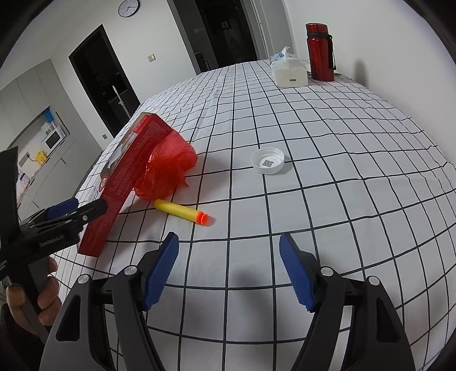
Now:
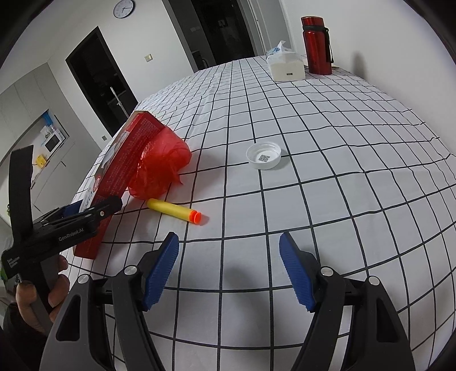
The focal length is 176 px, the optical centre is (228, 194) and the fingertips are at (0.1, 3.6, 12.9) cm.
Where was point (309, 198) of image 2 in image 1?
[310, 203]
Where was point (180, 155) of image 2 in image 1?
[187, 159]
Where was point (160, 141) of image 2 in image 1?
[168, 144]
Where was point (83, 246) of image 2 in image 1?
[87, 244]
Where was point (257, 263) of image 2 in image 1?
[260, 262]
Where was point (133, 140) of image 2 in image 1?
[140, 142]
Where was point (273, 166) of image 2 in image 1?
[276, 171]
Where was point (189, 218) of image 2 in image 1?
[196, 219]
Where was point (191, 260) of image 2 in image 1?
[198, 259]
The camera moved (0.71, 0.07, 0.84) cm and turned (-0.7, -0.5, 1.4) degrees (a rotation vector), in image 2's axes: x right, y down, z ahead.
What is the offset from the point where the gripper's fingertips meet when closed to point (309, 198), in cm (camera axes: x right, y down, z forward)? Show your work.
Match in image 1: (310, 203)
Lens distortion: small
Corrected for the turn = (310, 203) rotated by (0.7, 0.5, -1.4) degrees = (312, 199)
Shift in x = 312 - 309 = 3 px, too small to triangulate
Estimated depth ≈ 15.0 cm
Right of the camera ≈ 7.4 cm
Down from the camera ≈ 0.4 cm
From the fingertips = (right, down, depth) - fingertips = (7.4, 0.4, 15.0) - (0.1, 3.6, 12.9) = (7.3, -3.2, 2.1) cm
Between the fingers? no
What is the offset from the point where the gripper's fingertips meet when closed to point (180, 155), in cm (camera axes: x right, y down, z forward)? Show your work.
Match in image 1: (187, 159)
Lens distortion: small
Corrected for the turn = (187, 159) rotated by (0.7, 0.5, -1.4) degrees = (188, 158)
Shift in x = 188 - 180 = 8 px, too small to triangulate
Estimated depth ≈ 19.6 cm
Right of the camera ≈ -5.7 cm
Down from the camera ≈ -4.5 cm
From the fingertips = (right, down, depth) - fingertips = (-5.7, -4.5, 19.6) - (0.1, 3.6, 12.9) = (-5.8, -8.1, 6.7) cm
Between the fingers? no
